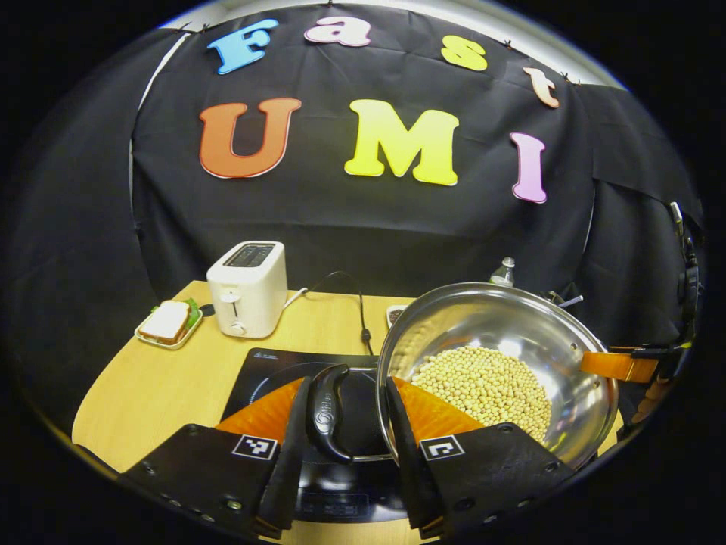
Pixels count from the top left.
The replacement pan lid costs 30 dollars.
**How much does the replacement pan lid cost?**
The replacement pan lid costs 30 dollars.

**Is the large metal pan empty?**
No, it isn't

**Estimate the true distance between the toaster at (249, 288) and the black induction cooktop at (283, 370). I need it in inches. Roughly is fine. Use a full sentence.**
The real-world distance between the toaster at (249, 288) and the black induction cooktop at (283, 370) is approximately 7 inches.

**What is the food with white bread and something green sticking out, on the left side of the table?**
A sandwich

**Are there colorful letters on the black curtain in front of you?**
Yes, colorful letters are attached to the black curtain.

